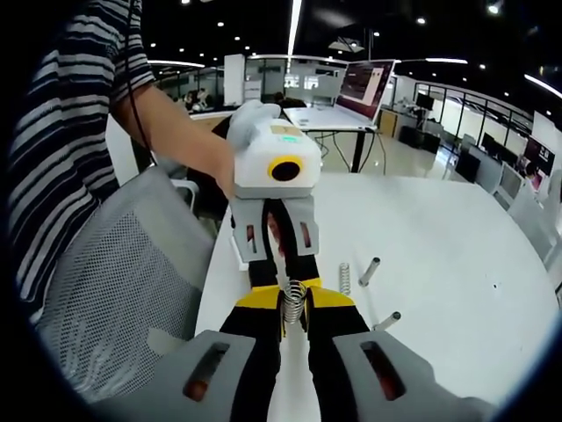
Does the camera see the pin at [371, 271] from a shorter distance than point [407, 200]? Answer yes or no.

yes

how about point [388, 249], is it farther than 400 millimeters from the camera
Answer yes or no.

no

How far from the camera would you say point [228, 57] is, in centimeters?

Approximately 375.7 centimeters.

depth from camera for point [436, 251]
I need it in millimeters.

Looks like 300 millimeters.

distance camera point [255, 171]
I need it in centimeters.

14.3 centimeters from the camera.

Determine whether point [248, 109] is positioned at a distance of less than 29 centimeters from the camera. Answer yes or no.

yes

